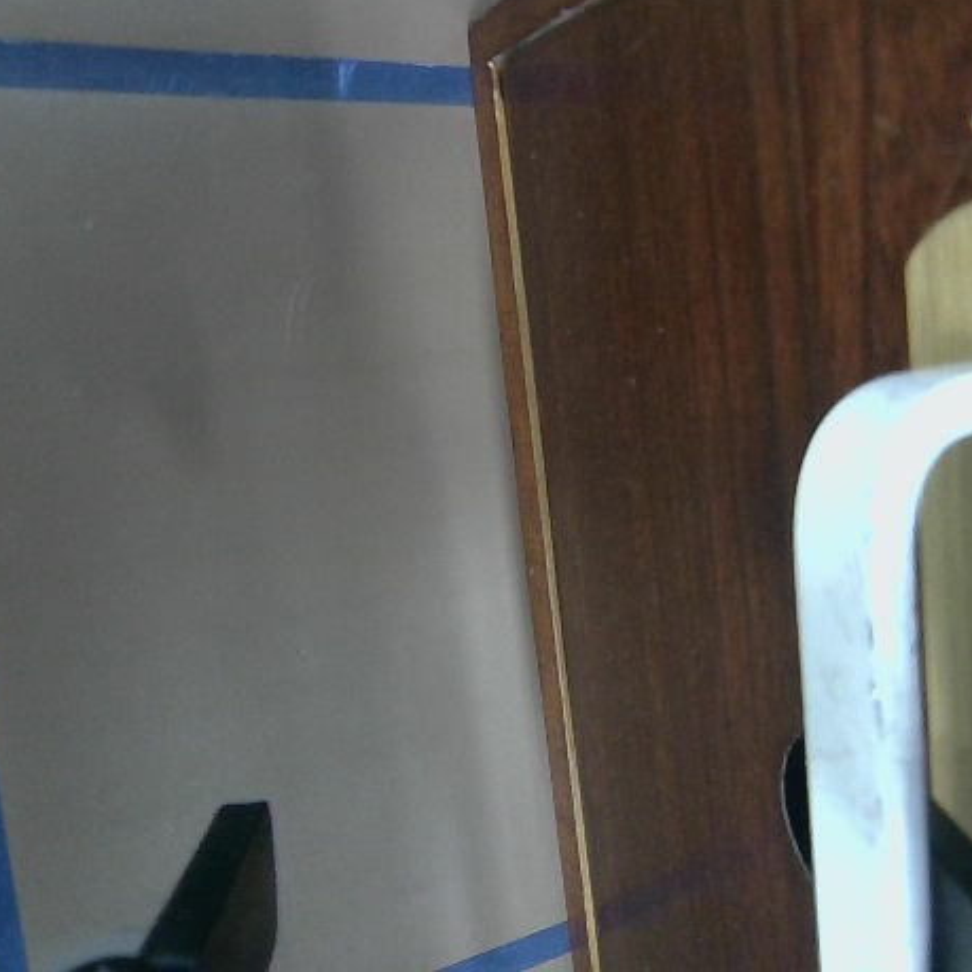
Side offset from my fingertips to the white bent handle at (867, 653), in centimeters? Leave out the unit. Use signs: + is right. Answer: +3.4
